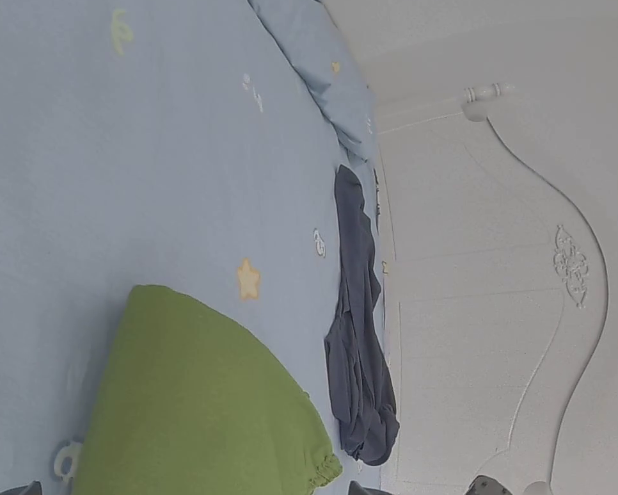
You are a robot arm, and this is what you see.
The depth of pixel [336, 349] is 49 cm.
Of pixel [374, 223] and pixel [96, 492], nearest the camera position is pixel [96, 492].
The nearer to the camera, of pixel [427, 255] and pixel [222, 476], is pixel [222, 476].
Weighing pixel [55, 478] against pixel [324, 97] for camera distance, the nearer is pixel [55, 478].
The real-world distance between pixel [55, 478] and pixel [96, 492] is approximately 3 cm.
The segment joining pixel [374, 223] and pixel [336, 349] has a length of 60 cm.
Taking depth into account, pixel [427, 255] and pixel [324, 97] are 57 cm apart.
